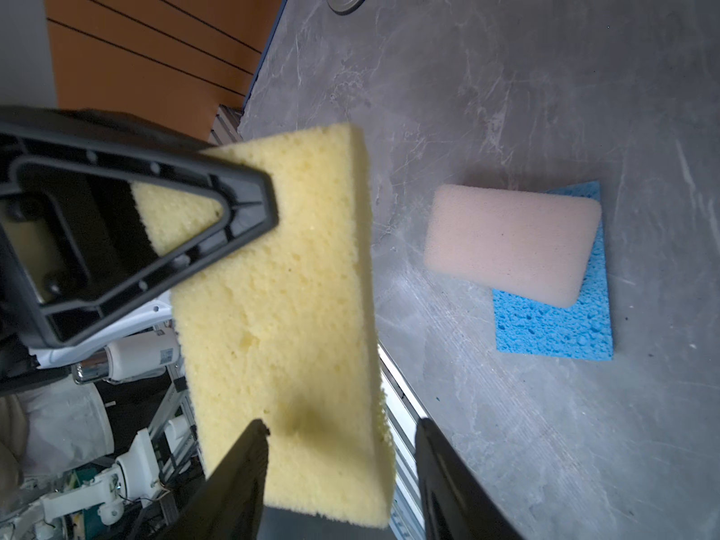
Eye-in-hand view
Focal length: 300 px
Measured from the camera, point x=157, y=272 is 0.090 m away.
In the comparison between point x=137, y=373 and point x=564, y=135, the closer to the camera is point x=564, y=135.
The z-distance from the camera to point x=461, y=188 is 0.252 m.
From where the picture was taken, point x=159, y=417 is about 0.742 m away.
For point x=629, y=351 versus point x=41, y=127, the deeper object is point x=629, y=351.
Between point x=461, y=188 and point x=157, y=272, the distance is 0.226 m.
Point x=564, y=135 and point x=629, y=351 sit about 0.156 m from each other.
